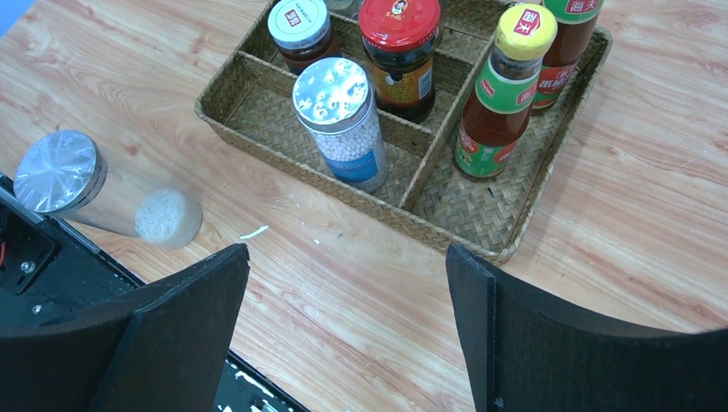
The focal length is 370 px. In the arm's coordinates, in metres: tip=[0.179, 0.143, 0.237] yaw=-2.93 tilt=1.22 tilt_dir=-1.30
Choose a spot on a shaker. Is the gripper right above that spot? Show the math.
Shaker: at (76, 184)
Going straight down, the gripper lands at: (388, 302)
Error right in the image ≈ -0.219 m
Error up in the image ≈ 0.073 m
Image right, in the arm's axes = (cos(yaw), sin(yaw)) = (cos(-2.93), sin(-2.93)) = (-0.978, -0.210)
Image up, in the arm's axes = (-sin(yaw), cos(yaw)) = (0.210, -0.978)
Move = error right × image right + error up × image up = -0.219 × (-0.978, -0.210) + 0.073 × (0.210, -0.978) = (0.230, -0.025) m
Goal = tip + move = (0.179, 0.143) + (0.230, -0.025) = (0.409, 0.118) m
Distance to move = √(0.230² + (-0.025)²) = 0.231 m
Lined up (within 0.02 m)? 0.231 ≥ 0.02, so no
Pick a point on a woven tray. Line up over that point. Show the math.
Woven tray: at (443, 209)
Going straight down, the gripper lands at: (388, 302)
Error right in the image ≈ 0.058 m
Error up in the image ≈ 0.091 m
Image right, in the arm's axes = (cos(yaw), sin(yaw)) = (cos(-2.93), sin(-2.93)) = (-0.978, -0.210)
Image up, in the arm's axes = (-sin(yaw), cos(yaw)) = (0.210, -0.978)
Move = error right × image right + error up × image up = 0.058 × (-0.978, -0.210) + 0.091 × (0.210, -0.978) = (-0.038, -0.101) m
Goal = tip + move = (0.179, 0.143) + (-0.038, -0.101) = (0.141, 0.042) m
Distance to move = √((-0.038)² + (-0.101)²) = 0.108 m
Lined up to begin with (within 0.02 m)? 0.108 ≥ 0.02, so no
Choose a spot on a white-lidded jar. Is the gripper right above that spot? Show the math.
White-lidded jar: at (335, 105)
Going straight down, the gripper lands at: (388, 302)
Error right in the image ≈ -0.023 m
Error up in the image ≈ 0.121 m
Image right, in the arm's axes = (cos(yaw), sin(yaw)) = (cos(-2.93), sin(-2.93)) = (-0.978, -0.210)
Image up, in the arm's axes = (-sin(yaw), cos(yaw)) = (0.210, -0.978)
Move = error right × image right + error up × image up = -0.023 × (-0.978, -0.210) + 0.121 × (0.210, -0.978) = (0.048, -0.114) m
Goal = tip + move = (0.179, 0.143) + (0.048, -0.114) = (0.227, 0.029) m
Distance to move = √(0.048² + (-0.114)²) = 0.124 m
Lined up (within 0.02 m)? 0.124 ≥ 0.02, so no
